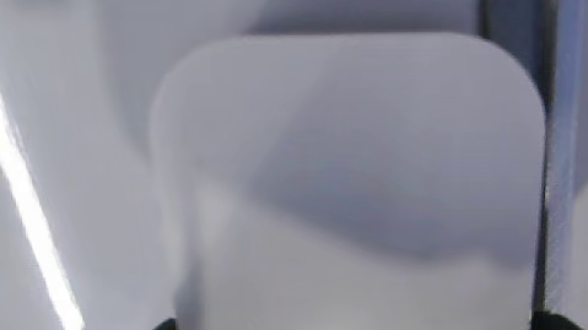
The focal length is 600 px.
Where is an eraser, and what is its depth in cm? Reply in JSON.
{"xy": [351, 264], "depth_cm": 10.2}
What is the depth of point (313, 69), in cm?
9.2
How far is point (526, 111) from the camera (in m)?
0.095
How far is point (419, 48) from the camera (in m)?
0.092
